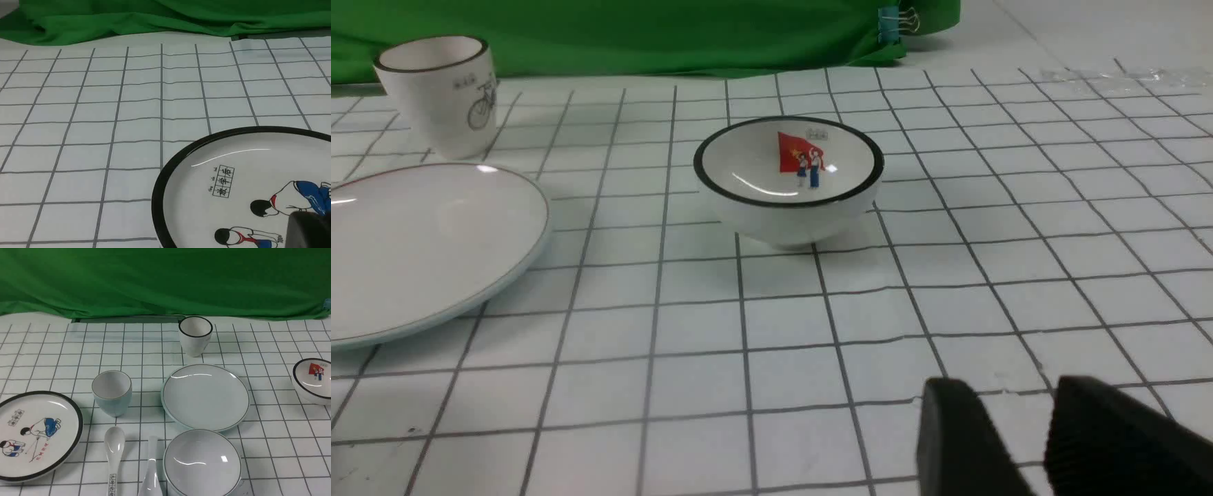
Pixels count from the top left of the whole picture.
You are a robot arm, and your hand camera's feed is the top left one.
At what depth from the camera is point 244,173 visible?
339 mm

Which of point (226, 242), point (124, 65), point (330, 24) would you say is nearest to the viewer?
point (226, 242)

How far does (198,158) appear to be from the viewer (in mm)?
346

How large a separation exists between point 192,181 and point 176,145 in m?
0.064

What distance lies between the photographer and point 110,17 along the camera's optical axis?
0.635 metres

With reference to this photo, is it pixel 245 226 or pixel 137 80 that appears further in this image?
pixel 137 80

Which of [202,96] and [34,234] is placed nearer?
[34,234]

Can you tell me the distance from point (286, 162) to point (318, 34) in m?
0.321

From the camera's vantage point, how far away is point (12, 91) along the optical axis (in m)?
0.492

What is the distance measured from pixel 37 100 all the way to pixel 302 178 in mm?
299

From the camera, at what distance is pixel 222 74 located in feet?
1.671

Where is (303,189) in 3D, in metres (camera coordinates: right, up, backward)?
(0.108, -0.051, -0.323)

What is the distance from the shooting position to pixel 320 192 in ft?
1.047

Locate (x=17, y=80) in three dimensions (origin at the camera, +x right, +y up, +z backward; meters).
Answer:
(-0.185, 0.055, -0.518)

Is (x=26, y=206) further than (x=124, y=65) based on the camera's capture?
No

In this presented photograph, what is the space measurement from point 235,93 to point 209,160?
142 mm

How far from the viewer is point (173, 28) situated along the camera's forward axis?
63.3cm

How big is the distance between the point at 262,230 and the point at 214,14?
0.407m

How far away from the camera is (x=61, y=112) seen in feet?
1.467

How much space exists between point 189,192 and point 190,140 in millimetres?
82

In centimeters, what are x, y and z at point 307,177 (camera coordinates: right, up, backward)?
(11.4, -4.3, -33.3)

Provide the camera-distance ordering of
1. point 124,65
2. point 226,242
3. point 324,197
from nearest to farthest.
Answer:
point 226,242 → point 324,197 → point 124,65

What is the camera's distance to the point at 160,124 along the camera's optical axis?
1.370ft
